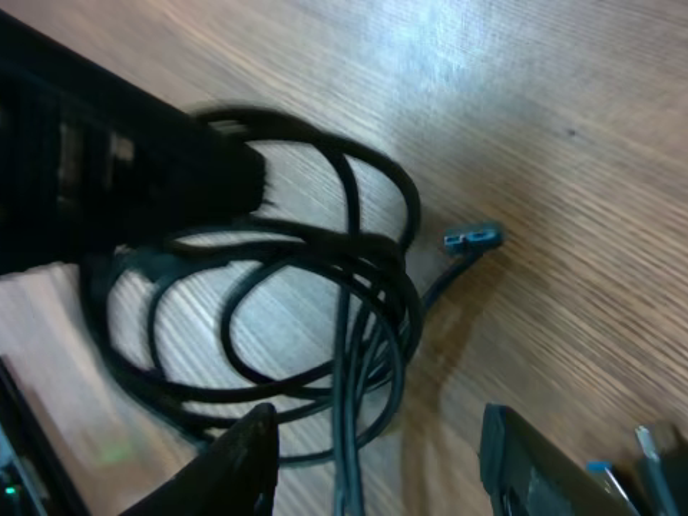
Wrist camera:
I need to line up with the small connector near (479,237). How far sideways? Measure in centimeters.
right: 4.0
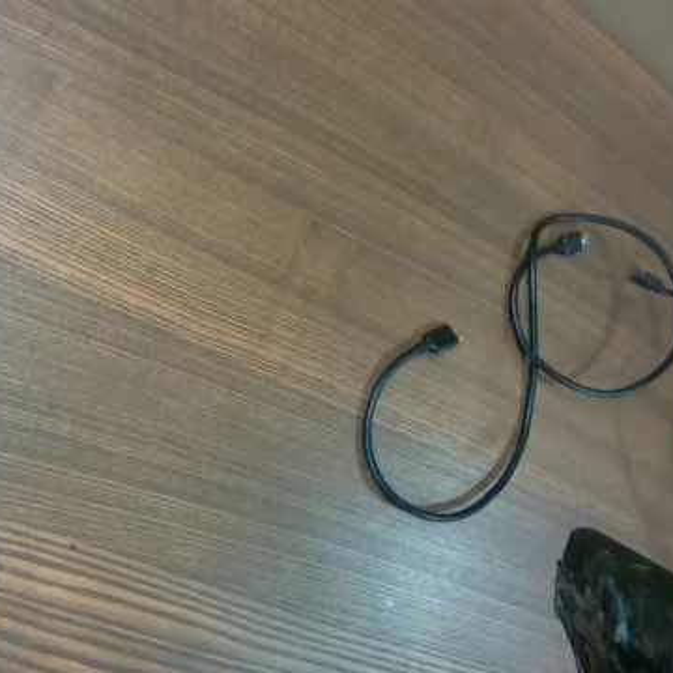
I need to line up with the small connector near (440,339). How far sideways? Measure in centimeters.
right: 10.9
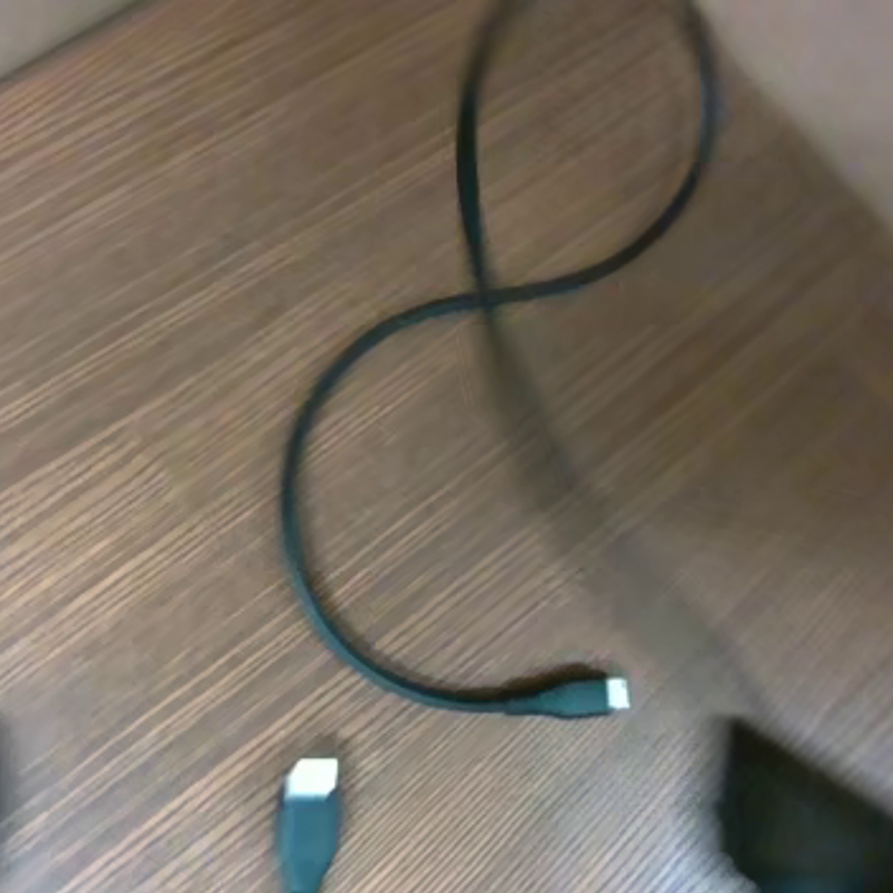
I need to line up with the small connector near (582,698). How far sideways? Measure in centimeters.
right: 7.6
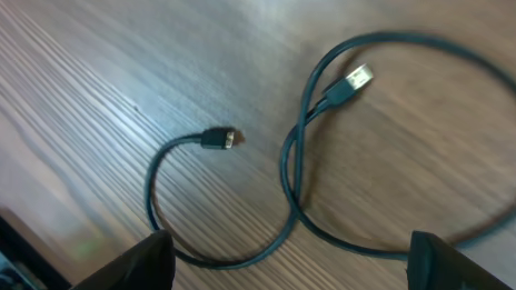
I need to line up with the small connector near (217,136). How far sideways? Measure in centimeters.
left: 6.2
